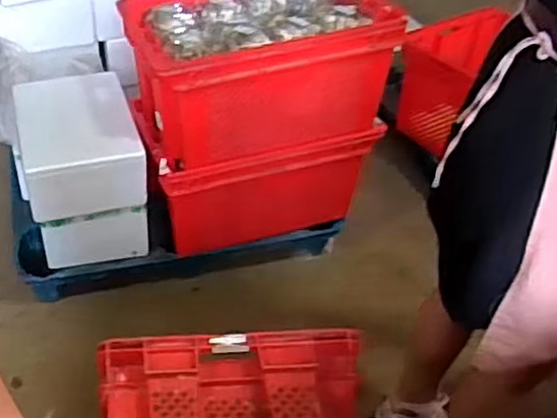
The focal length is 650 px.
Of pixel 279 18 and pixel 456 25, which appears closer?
pixel 279 18

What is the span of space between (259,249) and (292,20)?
0.608 metres

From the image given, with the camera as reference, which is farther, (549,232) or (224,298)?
(224,298)

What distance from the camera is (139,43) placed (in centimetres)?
154.3

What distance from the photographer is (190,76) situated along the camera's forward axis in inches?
56.18

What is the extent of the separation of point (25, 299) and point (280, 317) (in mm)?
743

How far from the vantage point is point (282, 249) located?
1.867 meters

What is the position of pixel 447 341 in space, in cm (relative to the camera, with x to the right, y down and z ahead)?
(33.3, 27.0, 140.8)

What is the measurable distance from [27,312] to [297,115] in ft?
2.942

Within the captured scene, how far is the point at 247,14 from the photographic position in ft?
5.312

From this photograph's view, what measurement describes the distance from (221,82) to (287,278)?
27.10 inches

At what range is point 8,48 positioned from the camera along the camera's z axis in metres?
1.745

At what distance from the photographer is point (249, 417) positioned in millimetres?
968

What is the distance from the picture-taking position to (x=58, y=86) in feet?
5.572

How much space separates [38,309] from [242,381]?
0.953m

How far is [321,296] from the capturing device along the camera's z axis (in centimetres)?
192.9

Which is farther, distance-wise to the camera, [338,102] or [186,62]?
[338,102]

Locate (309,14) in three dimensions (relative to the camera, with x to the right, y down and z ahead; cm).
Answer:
(6.2, -45.2, 161.1)

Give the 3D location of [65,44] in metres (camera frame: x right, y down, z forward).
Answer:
(-0.624, -0.488, 1.873)

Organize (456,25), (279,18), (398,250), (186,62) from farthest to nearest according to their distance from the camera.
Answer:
(456,25) → (398,250) → (279,18) → (186,62)

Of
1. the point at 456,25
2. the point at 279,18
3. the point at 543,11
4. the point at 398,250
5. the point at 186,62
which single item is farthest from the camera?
the point at 456,25

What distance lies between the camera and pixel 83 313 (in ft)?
5.714

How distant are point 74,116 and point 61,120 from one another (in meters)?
0.035
